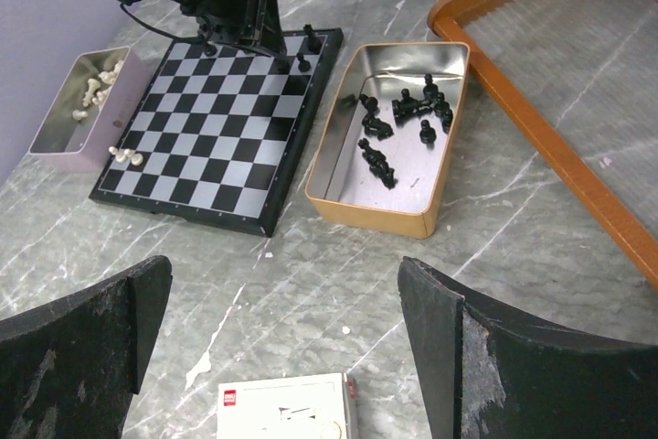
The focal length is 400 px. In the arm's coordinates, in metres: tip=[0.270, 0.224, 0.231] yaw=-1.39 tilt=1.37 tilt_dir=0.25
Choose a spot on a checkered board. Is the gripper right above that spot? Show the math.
Checkered board: pixel (219, 123)
Where the gripper would land: (382, 355)
Offset right in the picture ≈ -0.172 m
Offset up in the picture ≈ 0.284 m
Picture right, in the arm's axes = (cos(yaw), sin(yaw)) = (cos(-1.39), sin(-1.39)) = (0.180, -0.984)
Picture up, in the arm's axes = (-sin(yaw), cos(yaw)) = (0.984, 0.180)
Move = offset right × picture right + offset up × picture up = -0.172 × (0.180, -0.984) + 0.284 × (0.984, 0.180) = (0.248, 0.220) m
Target = tip + move = (0.270, 0.224) + (0.248, 0.220) = (0.518, 0.444) m
Length of the move = √(0.248² + 0.220²) = 0.332 m
Lined up (within 0.02 m)? 0.332 ≥ 0.02, so no
